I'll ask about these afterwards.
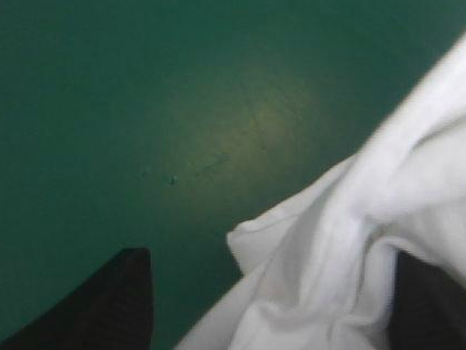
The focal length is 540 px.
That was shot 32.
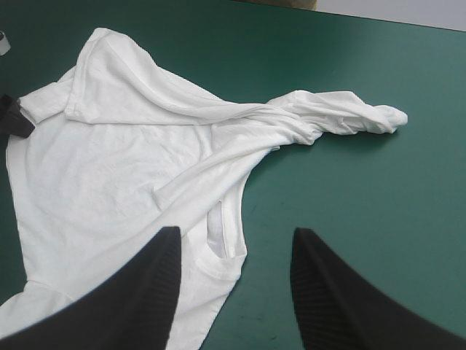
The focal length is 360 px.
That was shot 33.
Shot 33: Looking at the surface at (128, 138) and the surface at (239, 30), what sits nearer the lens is the surface at (128, 138).
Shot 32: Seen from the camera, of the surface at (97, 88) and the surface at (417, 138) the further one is the surface at (97, 88).
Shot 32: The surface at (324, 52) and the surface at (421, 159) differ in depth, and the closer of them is the surface at (421, 159).
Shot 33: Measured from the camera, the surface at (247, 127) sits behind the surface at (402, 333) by 0.460 m.
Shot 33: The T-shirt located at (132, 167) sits 0.503 m from the camera.
